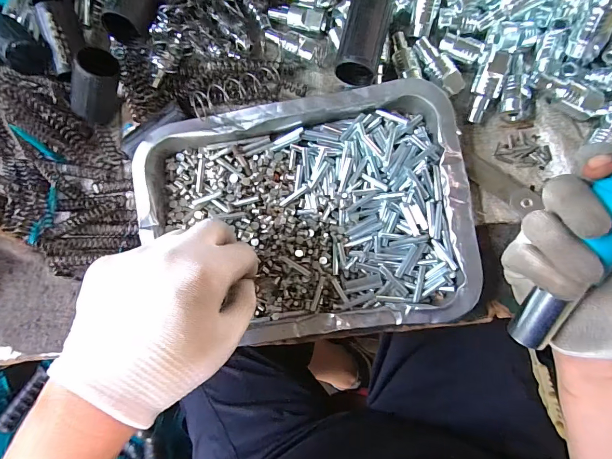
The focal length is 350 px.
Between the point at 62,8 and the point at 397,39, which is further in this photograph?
the point at 62,8

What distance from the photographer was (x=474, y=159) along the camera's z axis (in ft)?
0.91

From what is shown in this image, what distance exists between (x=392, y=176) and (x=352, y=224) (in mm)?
49

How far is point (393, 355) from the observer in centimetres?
43.7

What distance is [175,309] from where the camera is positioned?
18.7 centimetres

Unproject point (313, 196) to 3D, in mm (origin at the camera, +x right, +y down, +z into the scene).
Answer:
(6, -27, 287)

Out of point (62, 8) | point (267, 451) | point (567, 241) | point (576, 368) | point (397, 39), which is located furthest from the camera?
point (267, 451)

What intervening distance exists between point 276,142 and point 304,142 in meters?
0.02

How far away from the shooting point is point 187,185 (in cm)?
30.3

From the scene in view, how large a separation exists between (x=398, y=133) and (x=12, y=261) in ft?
1.24

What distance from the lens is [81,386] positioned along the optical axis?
0.17 meters

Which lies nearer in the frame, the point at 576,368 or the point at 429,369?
the point at 576,368

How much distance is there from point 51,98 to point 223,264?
25.0cm

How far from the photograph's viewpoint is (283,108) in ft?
0.89

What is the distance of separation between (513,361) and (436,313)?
0.20 m

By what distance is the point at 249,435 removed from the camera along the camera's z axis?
43.1 centimetres

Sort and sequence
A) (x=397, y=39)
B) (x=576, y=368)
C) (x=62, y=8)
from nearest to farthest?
1. (x=576, y=368)
2. (x=397, y=39)
3. (x=62, y=8)

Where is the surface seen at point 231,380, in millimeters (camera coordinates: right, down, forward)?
(-99, 201, 463)

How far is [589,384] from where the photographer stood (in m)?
0.24

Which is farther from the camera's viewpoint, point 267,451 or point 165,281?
point 267,451

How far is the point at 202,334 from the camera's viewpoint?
0.637 feet

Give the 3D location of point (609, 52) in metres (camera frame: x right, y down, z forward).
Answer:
(0.210, -0.122, 0.241)
